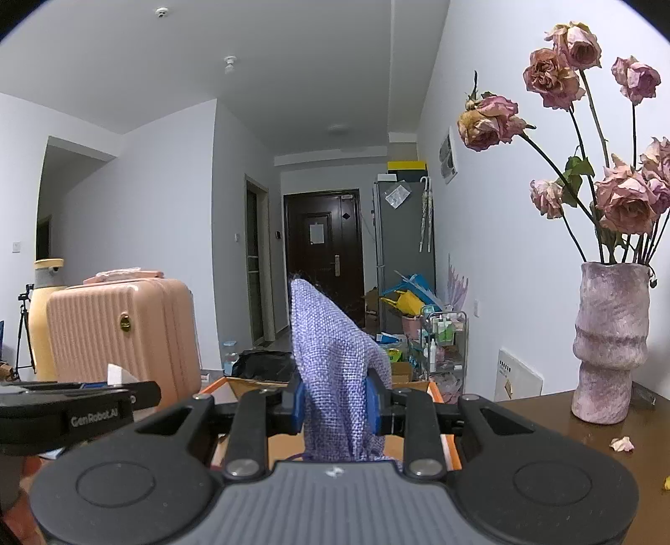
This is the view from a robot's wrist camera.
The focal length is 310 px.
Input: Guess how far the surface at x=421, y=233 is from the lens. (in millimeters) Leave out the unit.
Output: 2842
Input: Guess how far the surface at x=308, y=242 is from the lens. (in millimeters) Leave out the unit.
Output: 4733
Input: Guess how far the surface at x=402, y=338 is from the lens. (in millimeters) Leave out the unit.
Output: 2725
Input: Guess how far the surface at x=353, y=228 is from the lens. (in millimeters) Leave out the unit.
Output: 4638
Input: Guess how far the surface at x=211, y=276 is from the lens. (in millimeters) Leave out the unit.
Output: 2624
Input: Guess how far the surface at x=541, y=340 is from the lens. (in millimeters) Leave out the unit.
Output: 910
